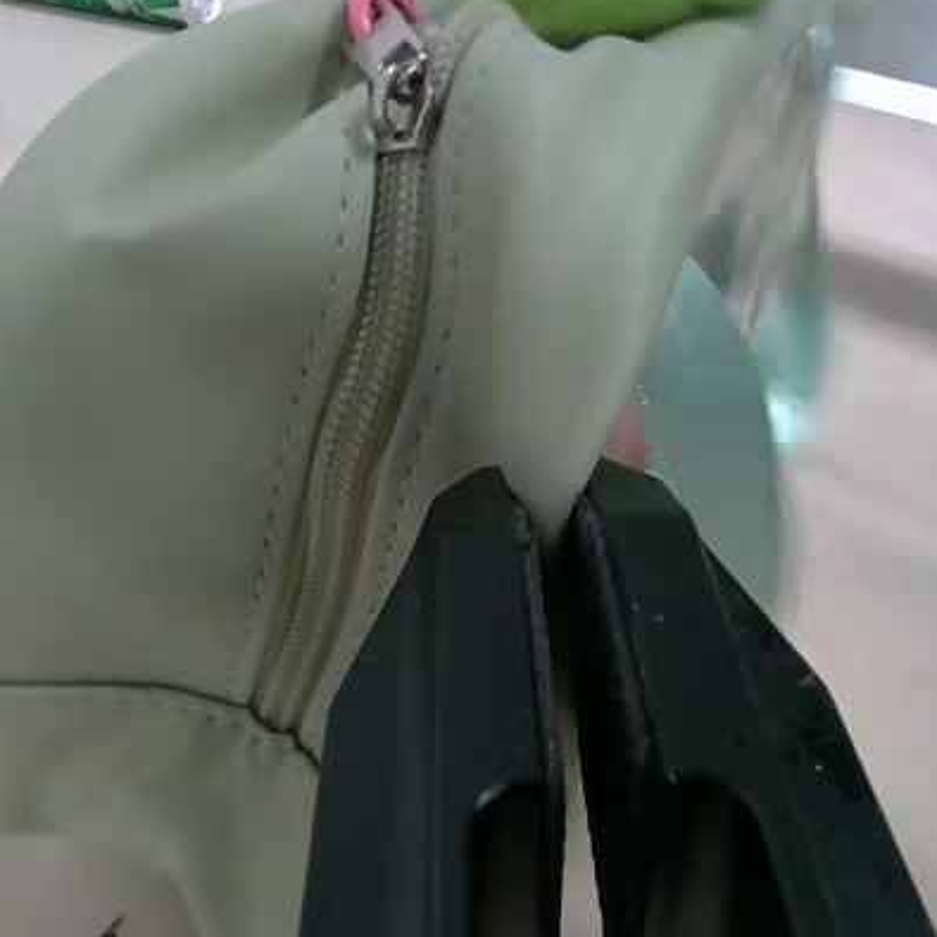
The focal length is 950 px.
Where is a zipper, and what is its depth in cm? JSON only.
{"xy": [410, 55], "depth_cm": 11.0}
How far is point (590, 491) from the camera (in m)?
0.084
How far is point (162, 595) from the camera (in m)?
0.123
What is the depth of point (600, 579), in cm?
7.2
